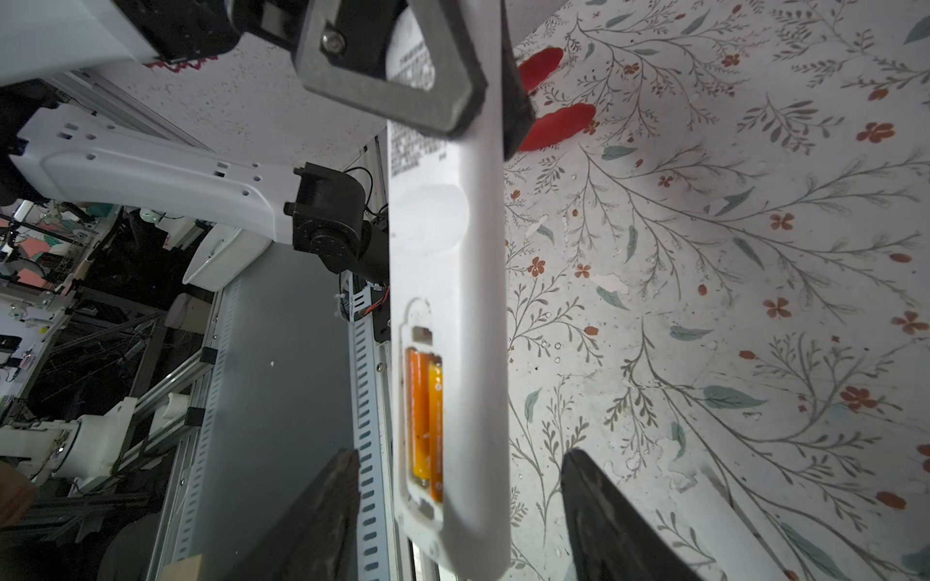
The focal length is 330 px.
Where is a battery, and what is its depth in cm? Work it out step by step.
Location: (437, 361)
Edge pixels: (435, 359), (435, 500)
Span in pixels = 500 - 359 = 141 px
Actual span ≈ 4.3 cm
Distance from the camera = focal length × actual span / span in pixels = 330 × 4.3 / 141 = 10.1 cm
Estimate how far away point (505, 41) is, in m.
0.100
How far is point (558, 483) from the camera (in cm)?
24.7
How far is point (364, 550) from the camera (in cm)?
31.1
